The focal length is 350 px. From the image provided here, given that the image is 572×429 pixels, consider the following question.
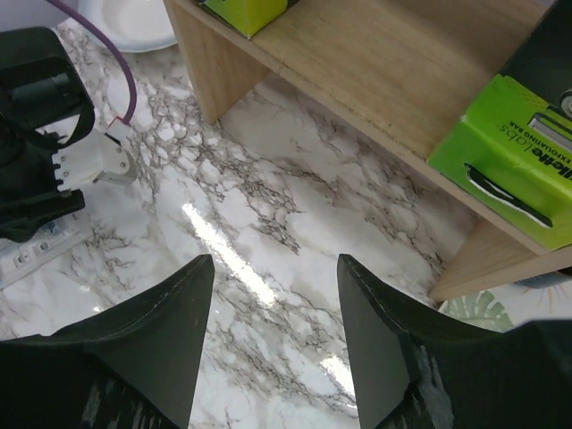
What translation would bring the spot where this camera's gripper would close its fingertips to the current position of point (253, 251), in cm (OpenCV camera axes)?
(-3.8, 2.5, 29.6)

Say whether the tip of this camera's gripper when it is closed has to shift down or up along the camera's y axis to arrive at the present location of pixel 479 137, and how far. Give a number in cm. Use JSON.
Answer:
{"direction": "up", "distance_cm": 6.4}

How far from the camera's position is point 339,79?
272 mm

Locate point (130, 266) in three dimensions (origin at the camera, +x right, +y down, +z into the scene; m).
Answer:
(-0.197, 0.063, 0.436)

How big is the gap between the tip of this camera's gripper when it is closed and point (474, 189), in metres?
0.157

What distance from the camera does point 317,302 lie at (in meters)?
0.424

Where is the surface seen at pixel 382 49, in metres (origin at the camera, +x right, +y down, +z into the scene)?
(0.077, -0.136, 0.283)

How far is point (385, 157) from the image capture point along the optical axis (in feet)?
1.618

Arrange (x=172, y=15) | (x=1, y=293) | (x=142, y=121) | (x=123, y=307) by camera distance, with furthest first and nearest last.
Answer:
(x=142, y=121)
(x=1, y=293)
(x=172, y=15)
(x=123, y=307)

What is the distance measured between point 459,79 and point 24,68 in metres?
0.335

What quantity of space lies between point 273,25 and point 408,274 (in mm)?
319

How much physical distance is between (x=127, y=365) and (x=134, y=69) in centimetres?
57.6

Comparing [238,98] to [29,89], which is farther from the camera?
[238,98]

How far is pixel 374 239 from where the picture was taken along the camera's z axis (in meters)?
0.452

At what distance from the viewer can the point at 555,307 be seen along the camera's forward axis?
1.374 feet

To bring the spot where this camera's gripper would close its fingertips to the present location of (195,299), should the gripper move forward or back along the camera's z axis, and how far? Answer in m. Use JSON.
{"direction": "back", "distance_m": 0.029}

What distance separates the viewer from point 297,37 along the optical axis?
0.286 meters

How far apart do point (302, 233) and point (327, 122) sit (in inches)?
6.82

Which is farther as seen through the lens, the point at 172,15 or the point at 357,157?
the point at 357,157

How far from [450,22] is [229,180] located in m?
0.307

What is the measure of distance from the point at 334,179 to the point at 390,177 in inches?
3.02

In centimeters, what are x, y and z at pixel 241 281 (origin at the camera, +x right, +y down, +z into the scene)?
(-5.7, 7.9, 43.2)

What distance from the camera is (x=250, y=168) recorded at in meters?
0.485

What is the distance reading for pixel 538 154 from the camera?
193 millimetres

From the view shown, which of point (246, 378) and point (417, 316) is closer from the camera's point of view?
point (417, 316)

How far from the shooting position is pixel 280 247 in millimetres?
447

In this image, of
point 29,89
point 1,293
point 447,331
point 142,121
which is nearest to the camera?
point 447,331
